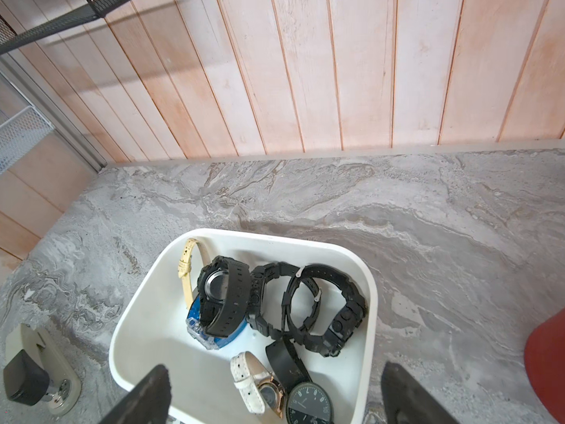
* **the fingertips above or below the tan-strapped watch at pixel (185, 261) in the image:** below
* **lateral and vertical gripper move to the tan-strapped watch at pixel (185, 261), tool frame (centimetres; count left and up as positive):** [+11, -8]
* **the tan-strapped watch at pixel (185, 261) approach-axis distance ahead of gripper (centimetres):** 19
